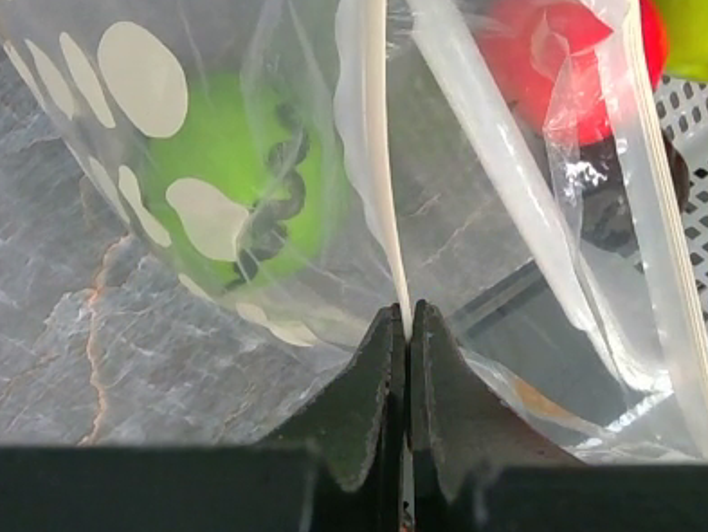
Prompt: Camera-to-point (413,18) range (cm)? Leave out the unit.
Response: 22.1

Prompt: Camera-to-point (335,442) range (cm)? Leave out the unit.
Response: 8.2

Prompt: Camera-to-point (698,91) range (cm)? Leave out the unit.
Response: 36.4

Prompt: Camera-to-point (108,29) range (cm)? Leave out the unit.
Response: 29.0

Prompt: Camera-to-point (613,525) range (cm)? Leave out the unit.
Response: 3.1

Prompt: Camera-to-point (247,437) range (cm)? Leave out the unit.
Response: 39.1

